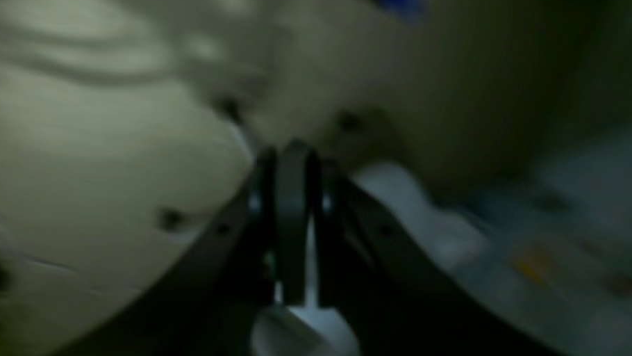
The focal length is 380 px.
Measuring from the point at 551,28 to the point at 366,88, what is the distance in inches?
7.27

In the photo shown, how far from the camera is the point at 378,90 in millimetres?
288

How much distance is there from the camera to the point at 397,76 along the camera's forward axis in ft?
0.95

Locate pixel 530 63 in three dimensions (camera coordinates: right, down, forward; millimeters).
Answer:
(191, -101, 351)

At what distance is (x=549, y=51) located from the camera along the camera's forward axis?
35.4cm

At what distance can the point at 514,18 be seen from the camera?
0.31m

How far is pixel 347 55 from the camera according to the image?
0.26 meters

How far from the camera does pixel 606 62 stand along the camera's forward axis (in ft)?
1.34

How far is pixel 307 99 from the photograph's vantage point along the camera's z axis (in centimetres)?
26.4

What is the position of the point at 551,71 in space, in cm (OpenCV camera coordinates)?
(22.1, -9.9, 37.2)

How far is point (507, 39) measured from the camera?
12.65 inches

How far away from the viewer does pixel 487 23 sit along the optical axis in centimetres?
30.1

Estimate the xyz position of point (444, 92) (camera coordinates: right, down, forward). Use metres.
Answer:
(0.105, -0.069, 0.321)
